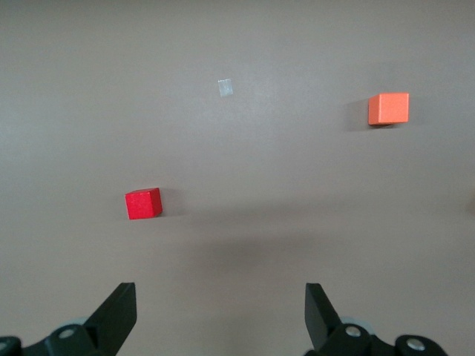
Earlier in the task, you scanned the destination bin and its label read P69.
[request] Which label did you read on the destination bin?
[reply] P69
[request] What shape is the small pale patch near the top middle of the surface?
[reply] Roughly square
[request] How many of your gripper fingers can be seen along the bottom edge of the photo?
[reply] Two gripper fingers can be seen.
[request] Find the left/right offset of the red block at (142,204) relative to the tips of the gripper.
[reply] 16.7 cm left.
[request] After going 60 cm forward, am I still short of the red block at (142,204)?
[reply] No.
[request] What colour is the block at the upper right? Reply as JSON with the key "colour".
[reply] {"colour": "orange"}
